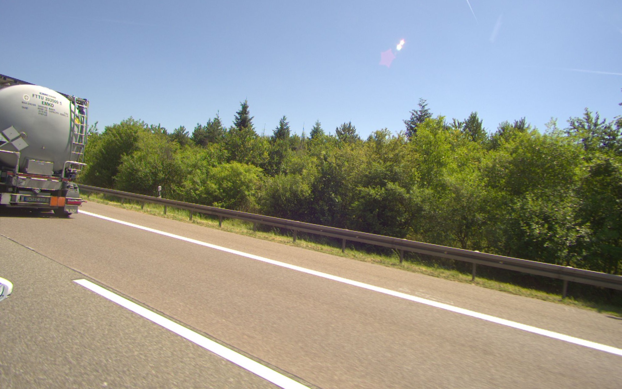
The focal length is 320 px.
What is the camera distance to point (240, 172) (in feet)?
60.3

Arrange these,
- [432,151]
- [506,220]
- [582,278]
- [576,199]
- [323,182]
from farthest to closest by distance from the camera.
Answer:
1. [323,182]
2. [432,151]
3. [506,220]
4. [576,199]
5. [582,278]

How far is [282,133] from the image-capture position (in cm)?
5688

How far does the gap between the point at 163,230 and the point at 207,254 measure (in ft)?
13.1

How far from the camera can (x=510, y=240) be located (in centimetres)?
1046

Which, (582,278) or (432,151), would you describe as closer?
(582,278)

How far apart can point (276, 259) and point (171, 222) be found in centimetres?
744

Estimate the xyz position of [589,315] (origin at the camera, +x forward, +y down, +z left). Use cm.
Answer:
(636, 214, -550)

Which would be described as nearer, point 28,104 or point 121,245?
point 121,245

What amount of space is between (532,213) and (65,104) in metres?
14.4

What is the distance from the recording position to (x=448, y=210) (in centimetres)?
1226

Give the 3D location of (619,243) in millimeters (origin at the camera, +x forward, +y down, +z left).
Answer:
(9835, 1198, -9443)

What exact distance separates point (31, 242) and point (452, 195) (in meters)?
14.2

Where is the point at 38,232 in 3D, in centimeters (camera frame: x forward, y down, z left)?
(774, 69, 664)

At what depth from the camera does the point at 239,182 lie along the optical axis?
18762 mm

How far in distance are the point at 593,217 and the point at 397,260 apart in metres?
6.91

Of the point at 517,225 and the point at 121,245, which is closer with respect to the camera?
the point at 121,245

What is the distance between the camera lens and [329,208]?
14.9 metres

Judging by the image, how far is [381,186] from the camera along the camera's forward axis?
13450 mm

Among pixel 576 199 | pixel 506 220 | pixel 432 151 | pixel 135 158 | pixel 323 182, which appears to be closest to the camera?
pixel 576 199

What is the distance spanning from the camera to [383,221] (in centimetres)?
1380

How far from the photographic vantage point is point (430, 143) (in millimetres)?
13784

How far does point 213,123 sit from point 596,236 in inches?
2496
